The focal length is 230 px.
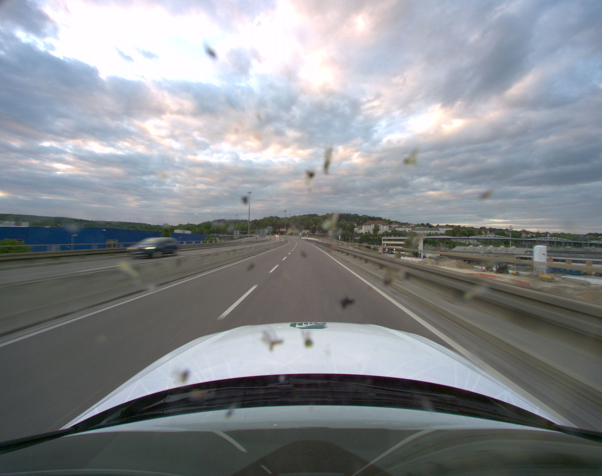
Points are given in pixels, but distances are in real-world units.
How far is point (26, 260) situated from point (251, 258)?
40.9 ft

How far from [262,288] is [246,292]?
689mm

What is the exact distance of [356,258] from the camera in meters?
14.4

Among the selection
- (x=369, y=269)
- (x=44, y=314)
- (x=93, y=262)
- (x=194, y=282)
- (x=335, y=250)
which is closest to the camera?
(x=44, y=314)

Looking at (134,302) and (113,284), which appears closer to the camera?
(134,302)

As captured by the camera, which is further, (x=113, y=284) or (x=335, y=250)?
(x=335, y=250)

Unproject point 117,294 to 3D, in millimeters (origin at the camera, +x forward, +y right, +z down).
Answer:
(6126, -5111, 1560)

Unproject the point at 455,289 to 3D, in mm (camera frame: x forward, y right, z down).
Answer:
(4692, 3128, 1075)

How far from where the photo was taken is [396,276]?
7.60 meters

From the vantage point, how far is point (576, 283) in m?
53.7

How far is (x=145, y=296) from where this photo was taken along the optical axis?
615cm

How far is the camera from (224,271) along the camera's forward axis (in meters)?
10.9

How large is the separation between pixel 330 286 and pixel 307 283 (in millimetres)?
941

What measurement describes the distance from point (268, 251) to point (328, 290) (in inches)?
862

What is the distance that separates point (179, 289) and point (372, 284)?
20.3 ft

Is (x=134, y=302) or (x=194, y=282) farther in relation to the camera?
(x=194, y=282)

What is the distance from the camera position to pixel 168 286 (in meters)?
7.42

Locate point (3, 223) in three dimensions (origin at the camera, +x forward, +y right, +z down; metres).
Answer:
(64.82, -86.80, -3.88)

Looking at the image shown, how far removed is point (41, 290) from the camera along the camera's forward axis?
16.1ft

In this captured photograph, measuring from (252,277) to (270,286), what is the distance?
2.02 metres

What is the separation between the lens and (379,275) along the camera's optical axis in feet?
26.1

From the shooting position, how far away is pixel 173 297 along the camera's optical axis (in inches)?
239

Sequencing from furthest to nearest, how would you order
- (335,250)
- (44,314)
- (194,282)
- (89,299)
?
(335,250) > (194,282) > (89,299) > (44,314)
